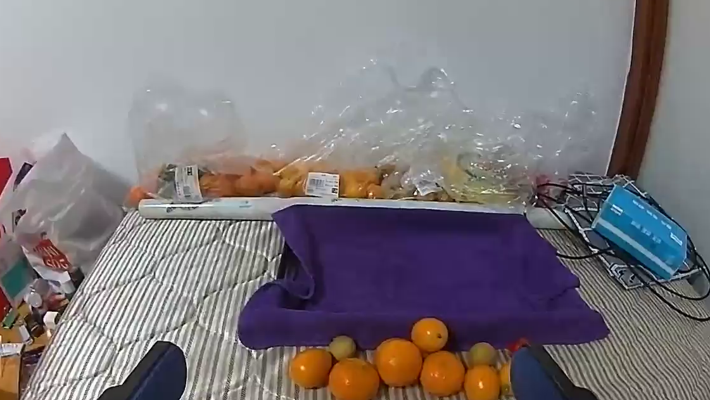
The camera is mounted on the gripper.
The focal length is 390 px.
Query: Does the smaller orange at (308, 369) sit sideways between the large round orange at (442, 375) and the image's right edge?
Result: no
Query: Which direction, left or right in the image, do you nudge the large round orange at (442, 375) to move it farther from the smaller orange at (308, 369)?
Result: right
